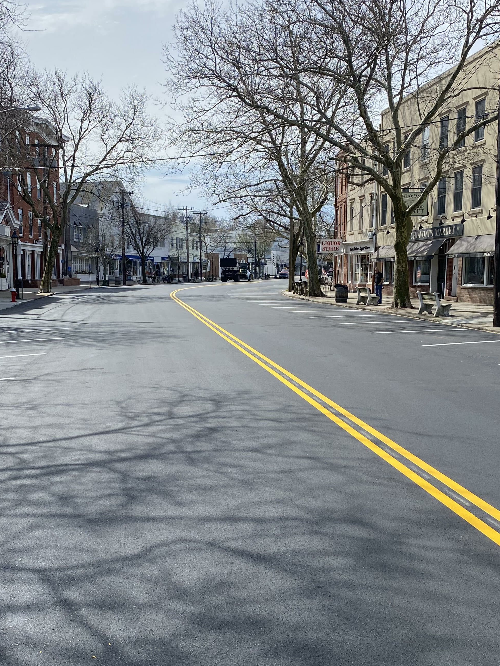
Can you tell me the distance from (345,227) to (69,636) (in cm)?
5726

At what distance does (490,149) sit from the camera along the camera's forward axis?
34503 millimetres

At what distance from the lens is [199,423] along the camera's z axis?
876 cm

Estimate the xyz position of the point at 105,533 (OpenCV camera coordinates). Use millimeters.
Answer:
(-936, 1303, 5162)

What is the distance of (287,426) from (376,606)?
4.58 metres

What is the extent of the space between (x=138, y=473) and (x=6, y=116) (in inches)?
1407

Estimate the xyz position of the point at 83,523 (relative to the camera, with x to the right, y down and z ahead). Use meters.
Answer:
(-1.12, 1.29, 5.37)

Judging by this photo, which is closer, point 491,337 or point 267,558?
point 267,558

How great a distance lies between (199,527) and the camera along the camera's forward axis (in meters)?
5.27

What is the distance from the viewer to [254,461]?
23.2ft

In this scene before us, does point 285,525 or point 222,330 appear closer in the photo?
point 285,525

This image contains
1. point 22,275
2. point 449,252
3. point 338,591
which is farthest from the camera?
point 22,275

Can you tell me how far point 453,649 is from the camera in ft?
12.0

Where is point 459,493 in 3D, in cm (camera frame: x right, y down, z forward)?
(159, 122, 615)

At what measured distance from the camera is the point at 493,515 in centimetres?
561

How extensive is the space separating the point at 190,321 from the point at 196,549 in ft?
66.5

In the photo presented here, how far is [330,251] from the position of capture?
48.5 metres

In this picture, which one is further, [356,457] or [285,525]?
[356,457]

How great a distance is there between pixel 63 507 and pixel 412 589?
2.62 m

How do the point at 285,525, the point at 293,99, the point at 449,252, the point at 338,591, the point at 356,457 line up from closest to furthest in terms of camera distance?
the point at 338,591 < the point at 285,525 < the point at 356,457 < the point at 293,99 < the point at 449,252

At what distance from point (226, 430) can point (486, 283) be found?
28871 millimetres

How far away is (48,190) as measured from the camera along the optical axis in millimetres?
52894

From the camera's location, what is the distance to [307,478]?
6.54 metres
